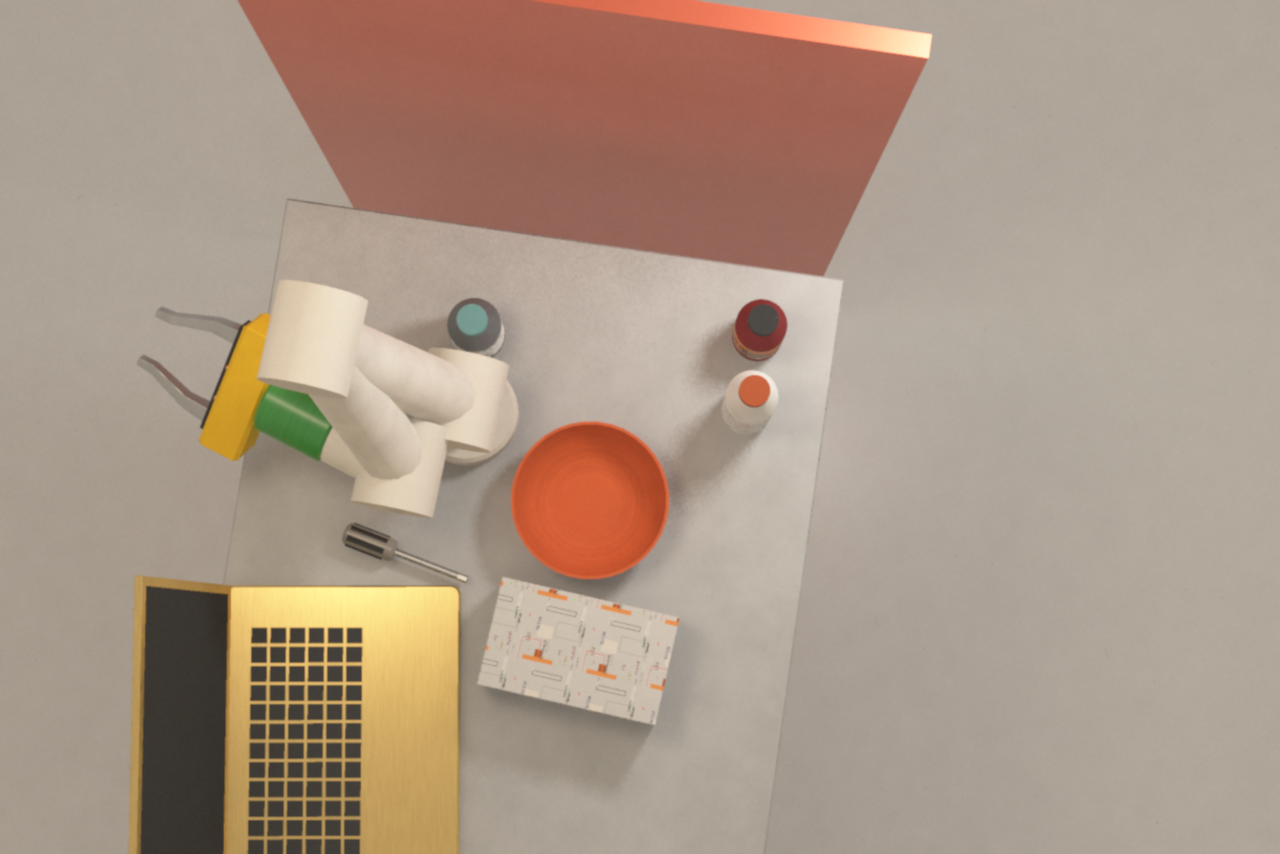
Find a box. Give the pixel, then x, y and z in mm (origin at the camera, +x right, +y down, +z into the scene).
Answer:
(578,651), at (-60, 219, 2308)

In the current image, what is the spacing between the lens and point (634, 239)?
291.5 cm

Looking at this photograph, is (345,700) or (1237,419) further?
(1237,419)

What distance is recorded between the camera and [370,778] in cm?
234.6

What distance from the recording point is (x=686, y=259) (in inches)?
95.24

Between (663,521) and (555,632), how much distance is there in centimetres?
15.4

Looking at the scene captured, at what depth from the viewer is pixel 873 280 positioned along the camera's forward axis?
3353 mm

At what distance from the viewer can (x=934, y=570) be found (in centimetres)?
330.8

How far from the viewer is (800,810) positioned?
3.269m

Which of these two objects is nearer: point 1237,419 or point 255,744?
point 255,744

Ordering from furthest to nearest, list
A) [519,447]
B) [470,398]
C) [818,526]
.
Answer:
[818,526], [519,447], [470,398]

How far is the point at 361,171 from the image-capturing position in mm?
2747

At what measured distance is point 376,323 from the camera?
7.905 feet

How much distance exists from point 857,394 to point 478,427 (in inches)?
46.50

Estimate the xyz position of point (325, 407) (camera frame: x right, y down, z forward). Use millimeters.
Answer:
(-278, -17, 2088)

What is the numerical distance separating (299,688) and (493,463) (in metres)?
0.297

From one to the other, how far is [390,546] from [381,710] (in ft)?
0.537

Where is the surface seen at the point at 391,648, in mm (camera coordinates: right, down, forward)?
(-249, 222, 2361)
